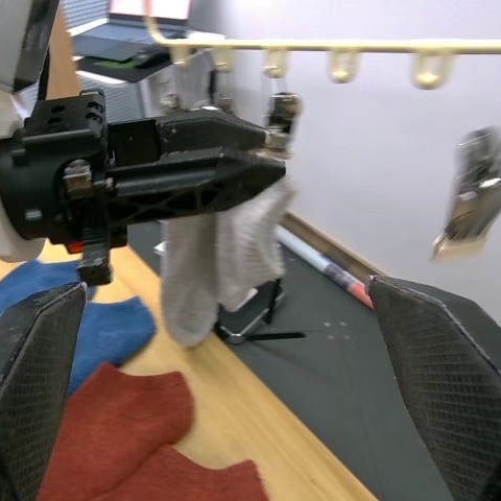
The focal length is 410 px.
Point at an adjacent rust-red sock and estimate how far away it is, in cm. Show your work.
Location: (120, 416)
Endpoints: (76, 392), (134, 470)
Apparent size = √((134 - 76)² + (470 - 392)²) = 97 px
Real size ≈ 7.7 cm
Depth = focal length × real size / apparent size = 410 × 7.7 / 97 = 32.5 cm
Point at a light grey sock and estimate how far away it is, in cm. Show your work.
Location: (189, 302)
Endpoints: (162, 281), (216, 279)
Apparent size = √((216 - 162)² + (281 - 279)²) = 54 px
Real size ≈ 4.2 cm
Depth = focal length × real size / apparent size = 410 × 4.2 / 54 = 31.9 cm
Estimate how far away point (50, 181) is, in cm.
14.8
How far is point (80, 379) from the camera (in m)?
0.342
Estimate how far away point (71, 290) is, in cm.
9.6
